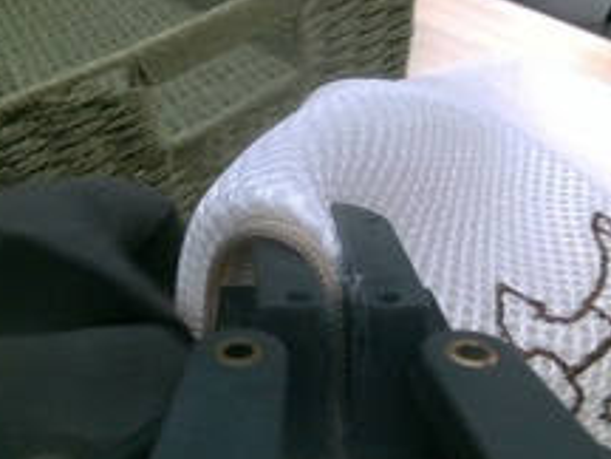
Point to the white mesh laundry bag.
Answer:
[572,194]

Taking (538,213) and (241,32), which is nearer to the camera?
(538,213)

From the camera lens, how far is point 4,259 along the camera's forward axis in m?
0.123

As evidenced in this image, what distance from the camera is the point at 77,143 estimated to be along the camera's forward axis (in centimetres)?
23.6

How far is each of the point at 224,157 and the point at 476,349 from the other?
0.768ft

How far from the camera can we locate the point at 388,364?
0.264 feet

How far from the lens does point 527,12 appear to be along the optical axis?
468 mm

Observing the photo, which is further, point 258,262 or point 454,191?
point 454,191

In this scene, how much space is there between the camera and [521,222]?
192 millimetres

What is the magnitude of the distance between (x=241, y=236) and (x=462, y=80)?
0.971 ft

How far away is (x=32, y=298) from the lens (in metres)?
0.126

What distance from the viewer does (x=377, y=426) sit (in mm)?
82

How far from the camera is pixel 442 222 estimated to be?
18.2 cm

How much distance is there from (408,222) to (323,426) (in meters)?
0.101

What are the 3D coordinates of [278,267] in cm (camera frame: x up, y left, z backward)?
(-0.6, 0.4, -9.0)

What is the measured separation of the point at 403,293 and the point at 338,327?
0.013 m

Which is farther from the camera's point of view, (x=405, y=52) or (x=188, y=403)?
(x=405, y=52)

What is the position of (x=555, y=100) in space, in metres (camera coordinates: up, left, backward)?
(0.075, -0.144, -0.364)
